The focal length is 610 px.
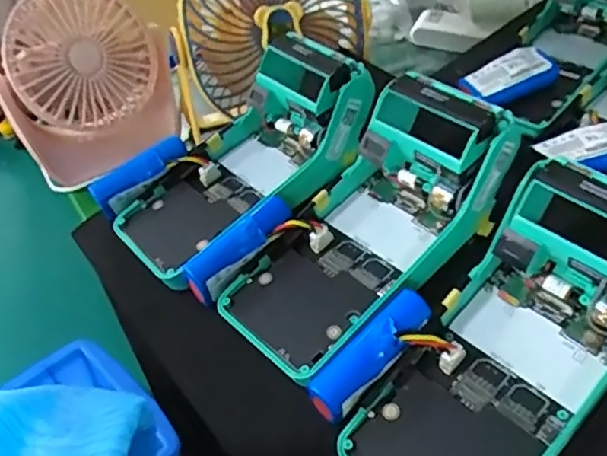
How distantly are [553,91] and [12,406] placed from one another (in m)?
0.42

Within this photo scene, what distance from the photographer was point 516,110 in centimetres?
46.2

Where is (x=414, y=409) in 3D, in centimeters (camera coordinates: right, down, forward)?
(5.1, 8.3, 27.8)

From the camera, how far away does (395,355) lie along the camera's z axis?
27.8cm

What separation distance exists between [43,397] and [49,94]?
1.107 ft

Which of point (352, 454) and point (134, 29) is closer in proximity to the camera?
point (352, 454)

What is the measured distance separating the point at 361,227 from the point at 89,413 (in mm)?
192

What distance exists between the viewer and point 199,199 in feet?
1.29

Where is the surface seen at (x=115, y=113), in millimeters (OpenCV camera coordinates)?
(-164, -100, 537)

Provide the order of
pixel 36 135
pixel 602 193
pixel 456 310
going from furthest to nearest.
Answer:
pixel 36 135 → pixel 456 310 → pixel 602 193

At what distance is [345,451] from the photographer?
267 millimetres

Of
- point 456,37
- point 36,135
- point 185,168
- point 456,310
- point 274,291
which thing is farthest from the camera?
point 456,37

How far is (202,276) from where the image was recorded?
0.33 meters

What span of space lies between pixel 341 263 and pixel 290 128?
109mm

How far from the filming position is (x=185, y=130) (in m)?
0.57

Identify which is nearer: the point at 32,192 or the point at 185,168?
the point at 185,168

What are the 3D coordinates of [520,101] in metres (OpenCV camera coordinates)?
(0.163, -0.095, 0.458)

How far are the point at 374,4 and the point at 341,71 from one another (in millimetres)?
389

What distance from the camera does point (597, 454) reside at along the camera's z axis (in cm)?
26.1

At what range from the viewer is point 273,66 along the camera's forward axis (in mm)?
411

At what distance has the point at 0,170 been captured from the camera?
0.56 m

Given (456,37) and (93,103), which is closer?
(93,103)
